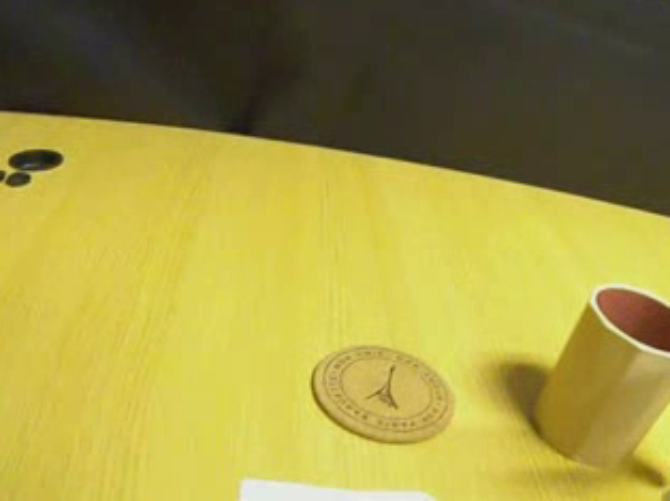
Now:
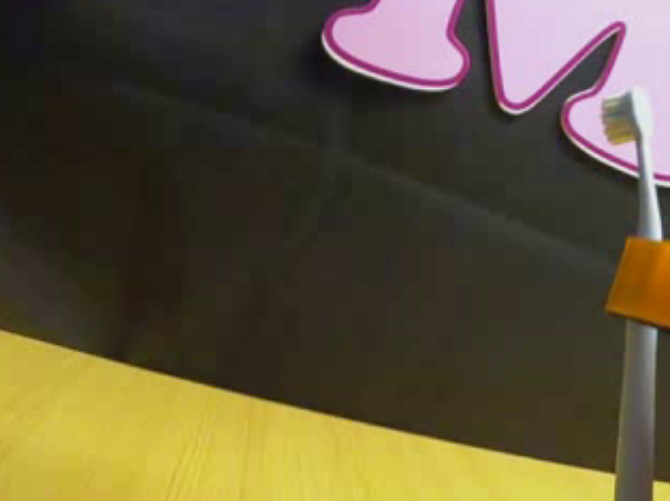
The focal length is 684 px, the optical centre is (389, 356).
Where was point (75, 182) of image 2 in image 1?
[202, 8]
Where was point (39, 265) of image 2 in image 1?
[173, 76]
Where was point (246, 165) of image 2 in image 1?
out of view
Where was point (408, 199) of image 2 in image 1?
[483, 8]
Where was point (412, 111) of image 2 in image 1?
out of view
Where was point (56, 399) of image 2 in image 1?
[216, 183]
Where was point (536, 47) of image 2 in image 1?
out of view
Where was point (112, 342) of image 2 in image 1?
[239, 129]
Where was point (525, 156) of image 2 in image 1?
out of view
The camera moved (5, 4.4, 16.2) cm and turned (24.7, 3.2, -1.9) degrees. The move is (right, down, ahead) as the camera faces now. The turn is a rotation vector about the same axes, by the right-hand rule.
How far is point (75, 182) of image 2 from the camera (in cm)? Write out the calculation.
In image 1: (202, 8)
Lens distortion: too large to triangulate
Depth by eye ≈ 50.4 cm
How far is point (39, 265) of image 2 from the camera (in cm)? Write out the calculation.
In image 1: (173, 76)
Lens distortion: too large to triangulate
Depth by eye ≈ 53.6 cm
